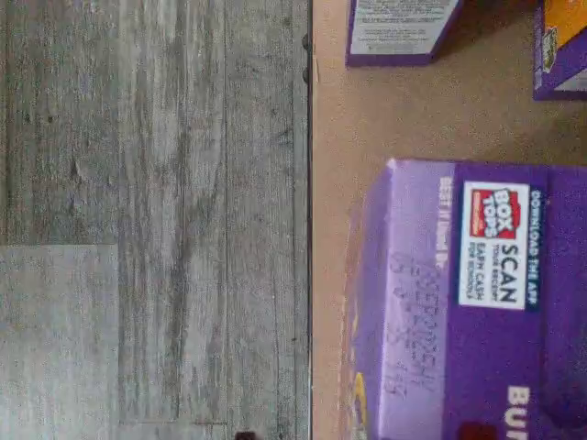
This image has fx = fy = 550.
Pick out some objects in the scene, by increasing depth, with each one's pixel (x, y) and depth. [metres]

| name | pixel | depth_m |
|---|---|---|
| purple cardboard box | [466, 316] | 0.109 |
| purple cardboard box | [382, 32] | 0.260 |
| purple cardboard box | [560, 26] | 0.269 |

